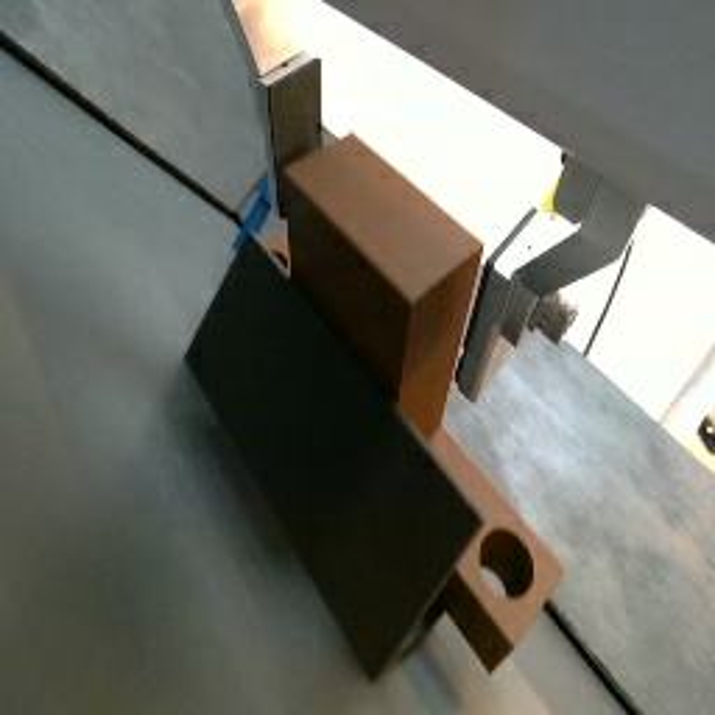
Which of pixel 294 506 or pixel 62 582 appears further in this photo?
pixel 294 506

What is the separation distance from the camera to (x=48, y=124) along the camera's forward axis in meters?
0.27

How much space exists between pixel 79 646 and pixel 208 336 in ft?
0.36

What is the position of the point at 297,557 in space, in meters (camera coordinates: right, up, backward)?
(-0.017, -0.048, -0.142)

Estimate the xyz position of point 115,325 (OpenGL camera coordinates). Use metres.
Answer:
(-0.087, 0.010, -0.161)

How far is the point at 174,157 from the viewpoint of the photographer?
431 millimetres

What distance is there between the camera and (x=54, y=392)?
0.12 m

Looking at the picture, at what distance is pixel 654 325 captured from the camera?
568mm

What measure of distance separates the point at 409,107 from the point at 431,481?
721 mm

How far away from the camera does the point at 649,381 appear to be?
23.17 inches

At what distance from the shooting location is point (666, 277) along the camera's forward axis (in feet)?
1.83

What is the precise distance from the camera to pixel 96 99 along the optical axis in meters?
0.36

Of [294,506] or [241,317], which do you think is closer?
[294,506]

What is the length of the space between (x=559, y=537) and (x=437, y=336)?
263mm

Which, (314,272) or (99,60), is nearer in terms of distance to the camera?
(314,272)

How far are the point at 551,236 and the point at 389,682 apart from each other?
0.10 m

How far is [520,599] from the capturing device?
0.478 feet

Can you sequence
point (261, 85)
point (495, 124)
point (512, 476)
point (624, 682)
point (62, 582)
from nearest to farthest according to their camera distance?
point (62, 582)
point (261, 85)
point (624, 682)
point (512, 476)
point (495, 124)

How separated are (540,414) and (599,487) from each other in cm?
6.4

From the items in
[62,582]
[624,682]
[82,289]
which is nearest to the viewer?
[62,582]

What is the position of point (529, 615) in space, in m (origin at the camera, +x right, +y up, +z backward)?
(0.060, -0.063, -0.144)

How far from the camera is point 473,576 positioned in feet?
0.49

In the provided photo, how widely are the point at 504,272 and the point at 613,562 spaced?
0.31 metres
